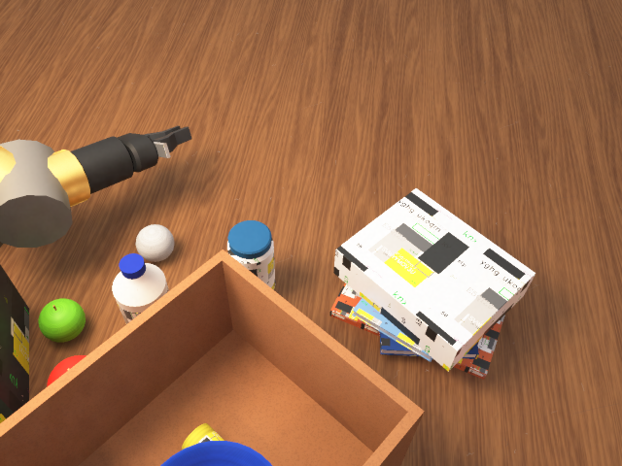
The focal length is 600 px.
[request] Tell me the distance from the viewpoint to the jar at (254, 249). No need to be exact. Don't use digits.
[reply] Seven hundred ninety-three millimetres.
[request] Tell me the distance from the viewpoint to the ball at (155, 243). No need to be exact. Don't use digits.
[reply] Eight hundred eighty-five millimetres.
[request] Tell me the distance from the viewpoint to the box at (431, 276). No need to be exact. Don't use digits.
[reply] Eight hundred millimetres.
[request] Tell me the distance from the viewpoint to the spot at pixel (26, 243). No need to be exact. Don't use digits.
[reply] Eight hundred two millimetres.
